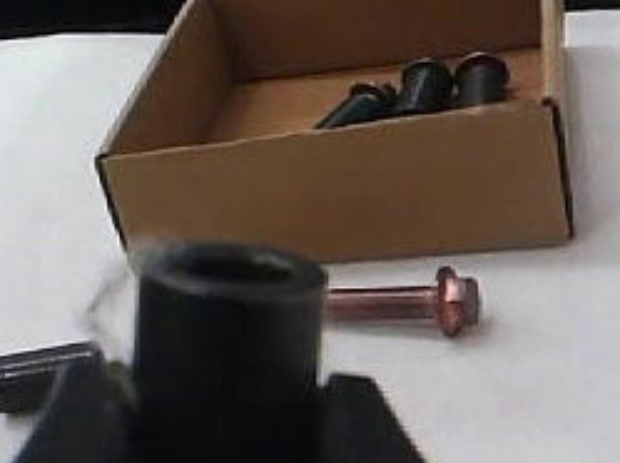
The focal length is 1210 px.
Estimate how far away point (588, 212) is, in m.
0.381
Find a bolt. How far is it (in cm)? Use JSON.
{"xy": [449, 304], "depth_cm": 33.8}
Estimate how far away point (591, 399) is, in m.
0.309
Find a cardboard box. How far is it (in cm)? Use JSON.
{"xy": [217, 155], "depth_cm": 37.9}
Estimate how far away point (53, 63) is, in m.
0.604
